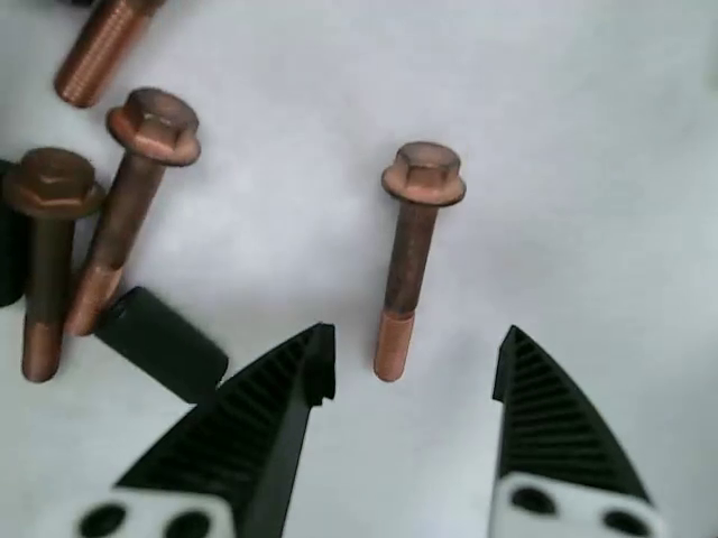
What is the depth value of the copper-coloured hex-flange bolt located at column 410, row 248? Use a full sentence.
Relative to the camera, the copper-coloured hex-flange bolt located at column 410, row 248 sits at a depth of 13.4 cm.

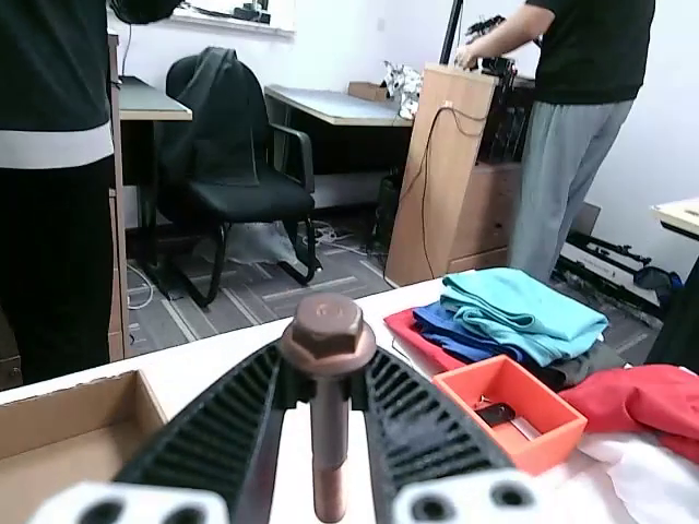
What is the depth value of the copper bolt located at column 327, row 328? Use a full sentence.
Relative to the camera, the copper bolt located at column 327, row 328 sits at a depth of 11.7 cm.

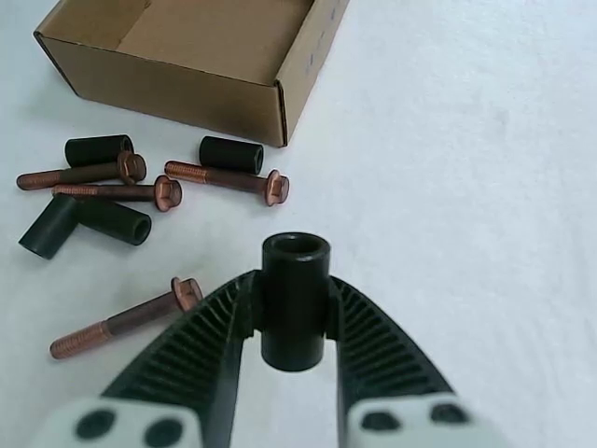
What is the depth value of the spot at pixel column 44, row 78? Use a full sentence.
Relative to the camera, the spot at pixel column 44, row 78 sits at a depth of 29.4 cm.

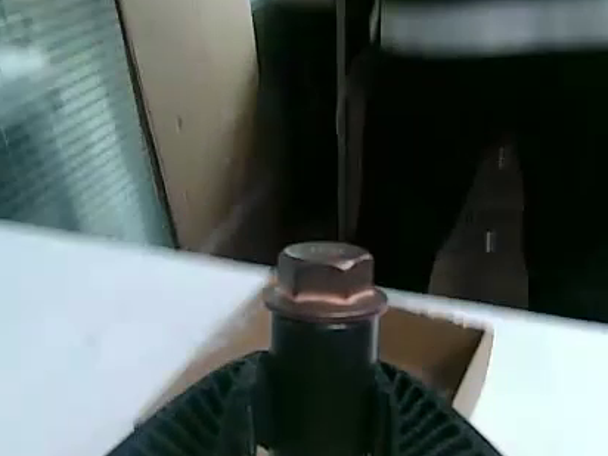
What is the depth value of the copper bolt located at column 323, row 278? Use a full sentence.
Relative to the camera, the copper bolt located at column 323, row 278 sits at a depth of 12.4 cm.

